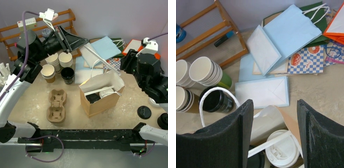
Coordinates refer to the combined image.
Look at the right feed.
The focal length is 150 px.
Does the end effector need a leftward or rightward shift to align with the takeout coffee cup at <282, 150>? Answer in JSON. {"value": "right"}
